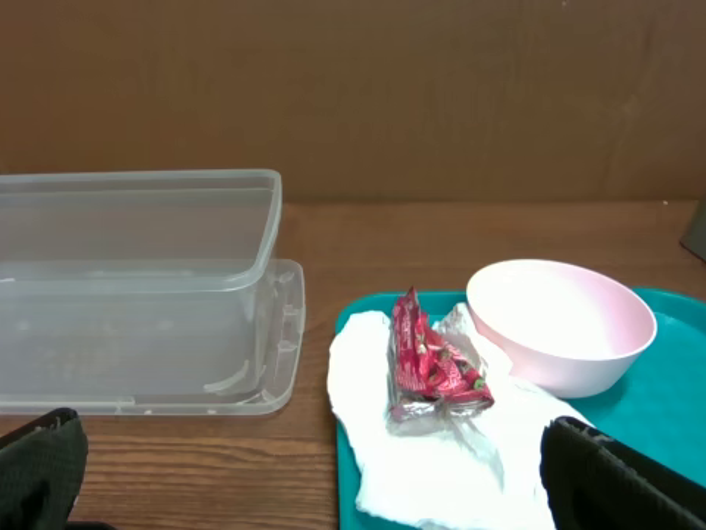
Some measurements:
Verify: the spot at pixel (644, 100) has smaller depth from the camera than the spot at pixel (150, 352).
1. Yes
2. No
-> 2.
Distance from the spot at pixel (162, 311) to the spot at pixel (649, 293)?
1. 68.2 centimetres
2. 38.4 centimetres
-> 2.
How far is the spot at pixel (619, 118) from me, looking through this camera?
1. 112.2 centimetres
2. 57.7 centimetres
-> 2.
